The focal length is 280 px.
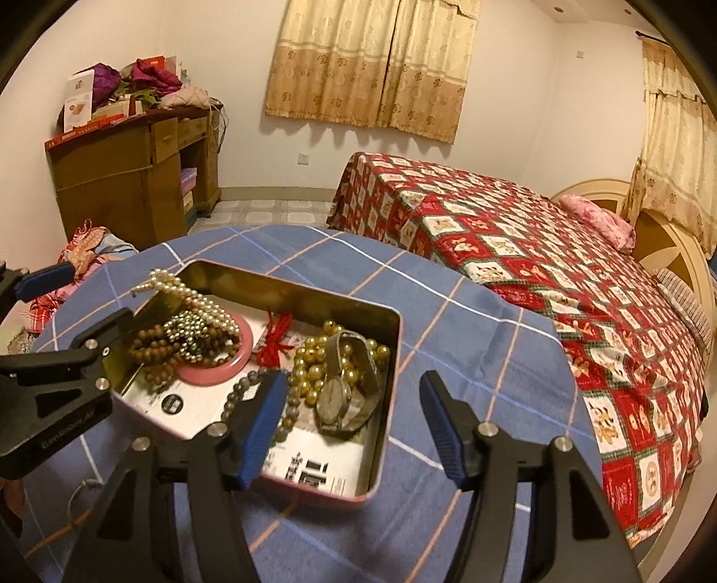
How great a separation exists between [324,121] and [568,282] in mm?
1967

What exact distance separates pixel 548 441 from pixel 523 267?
0.348 metres

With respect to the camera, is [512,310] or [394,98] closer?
[512,310]

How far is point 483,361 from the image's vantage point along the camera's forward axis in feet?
0.800

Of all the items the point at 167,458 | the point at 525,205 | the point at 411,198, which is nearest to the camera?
the point at 167,458

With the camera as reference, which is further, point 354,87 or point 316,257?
point 354,87

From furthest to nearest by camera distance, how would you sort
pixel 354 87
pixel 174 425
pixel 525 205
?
1. pixel 354 87
2. pixel 525 205
3. pixel 174 425

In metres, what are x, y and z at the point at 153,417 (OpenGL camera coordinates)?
(-0.143, -0.081, -0.151)

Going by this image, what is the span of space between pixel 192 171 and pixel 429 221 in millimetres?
1426

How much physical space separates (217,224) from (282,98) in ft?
3.303

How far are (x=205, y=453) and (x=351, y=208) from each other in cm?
124.7

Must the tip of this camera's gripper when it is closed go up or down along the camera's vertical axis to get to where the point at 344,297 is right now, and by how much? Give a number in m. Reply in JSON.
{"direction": "up", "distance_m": 0.044}

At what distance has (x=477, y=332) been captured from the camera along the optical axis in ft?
0.887

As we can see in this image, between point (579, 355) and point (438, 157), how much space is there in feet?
7.466

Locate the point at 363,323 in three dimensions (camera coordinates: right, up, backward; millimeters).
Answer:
(11, -15, -232)

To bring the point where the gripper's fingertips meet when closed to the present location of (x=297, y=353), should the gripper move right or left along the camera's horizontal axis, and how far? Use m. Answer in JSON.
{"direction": "left", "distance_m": 0.044}

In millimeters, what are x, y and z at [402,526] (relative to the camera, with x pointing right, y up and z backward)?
(33, -139, -130)

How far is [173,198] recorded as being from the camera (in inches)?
39.44

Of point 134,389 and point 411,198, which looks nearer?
point 134,389

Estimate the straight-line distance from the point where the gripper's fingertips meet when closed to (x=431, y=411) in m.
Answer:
0.045

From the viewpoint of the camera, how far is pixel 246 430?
0.074m

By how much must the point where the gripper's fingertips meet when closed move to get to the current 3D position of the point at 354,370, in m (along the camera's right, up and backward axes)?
(0.002, -0.011, -0.072)

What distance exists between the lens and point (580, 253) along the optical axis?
25.43 inches

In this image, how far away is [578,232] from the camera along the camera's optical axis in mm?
970

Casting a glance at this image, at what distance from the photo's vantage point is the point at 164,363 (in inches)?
6.68

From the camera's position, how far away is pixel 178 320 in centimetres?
18.2

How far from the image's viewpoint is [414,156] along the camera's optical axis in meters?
2.016
